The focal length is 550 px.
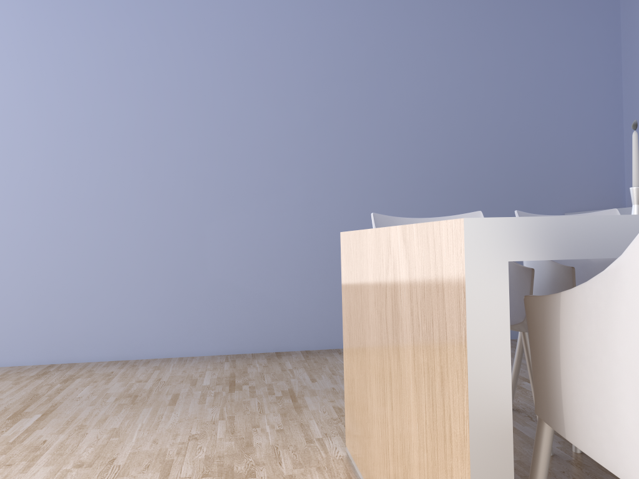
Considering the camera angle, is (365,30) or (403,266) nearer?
(403,266)

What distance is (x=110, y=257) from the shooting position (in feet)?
11.0

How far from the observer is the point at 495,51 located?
12.2 ft

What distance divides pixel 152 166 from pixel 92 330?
1.05 meters

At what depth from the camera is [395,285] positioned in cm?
119

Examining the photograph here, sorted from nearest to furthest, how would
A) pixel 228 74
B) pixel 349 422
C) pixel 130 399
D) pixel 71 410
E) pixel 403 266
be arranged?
pixel 403 266, pixel 349 422, pixel 71 410, pixel 130 399, pixel 228 74

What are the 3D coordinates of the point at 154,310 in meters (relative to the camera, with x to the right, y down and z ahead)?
(-1.01, 0.44, 3.38)

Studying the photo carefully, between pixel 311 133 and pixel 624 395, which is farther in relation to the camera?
pixel 311 133

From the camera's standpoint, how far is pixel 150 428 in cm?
209

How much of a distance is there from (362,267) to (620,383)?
0.84 meters

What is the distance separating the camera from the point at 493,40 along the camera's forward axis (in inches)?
146

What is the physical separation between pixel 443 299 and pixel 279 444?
120 centimetres

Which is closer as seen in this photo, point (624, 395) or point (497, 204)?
point (624, 395)

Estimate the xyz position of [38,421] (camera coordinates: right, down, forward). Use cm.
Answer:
(-112, 73, 221)

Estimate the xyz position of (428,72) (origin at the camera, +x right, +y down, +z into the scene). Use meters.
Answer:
(0.72, -1.10, 3.64)

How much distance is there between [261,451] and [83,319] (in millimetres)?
1936

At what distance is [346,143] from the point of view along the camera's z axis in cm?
356

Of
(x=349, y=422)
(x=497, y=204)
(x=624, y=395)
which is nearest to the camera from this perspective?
(x=624, y=395)

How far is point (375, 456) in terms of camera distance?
1.40 m

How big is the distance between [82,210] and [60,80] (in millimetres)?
786

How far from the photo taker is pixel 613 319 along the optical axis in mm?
735

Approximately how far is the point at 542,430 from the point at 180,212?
2796 millimetres

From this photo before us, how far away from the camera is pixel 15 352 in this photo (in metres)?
3.26
